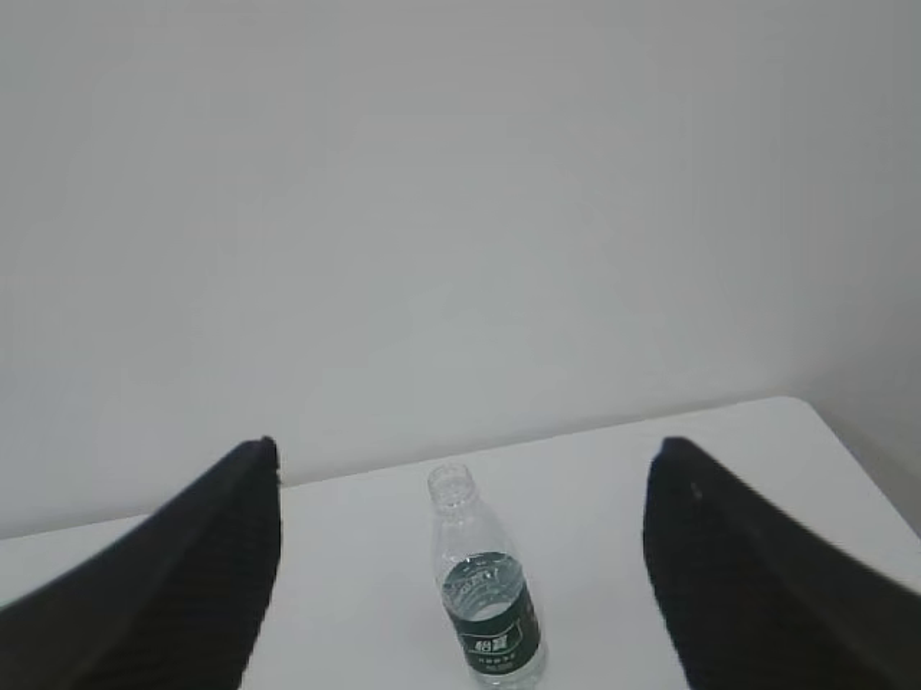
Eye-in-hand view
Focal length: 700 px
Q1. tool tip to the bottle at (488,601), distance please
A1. Roughly 38 centimeters

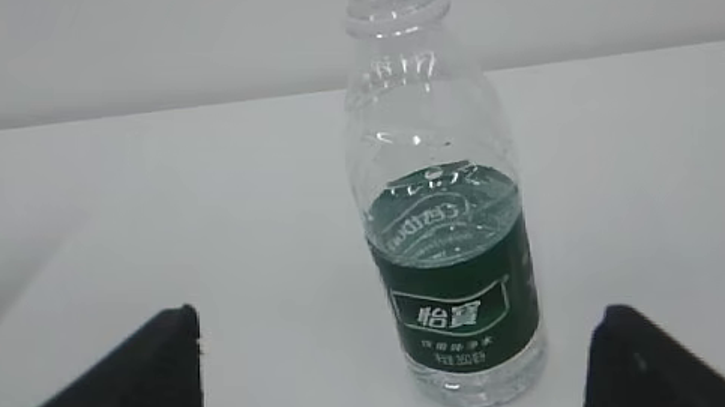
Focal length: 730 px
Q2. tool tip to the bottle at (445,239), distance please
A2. Roughly 13 centimeters

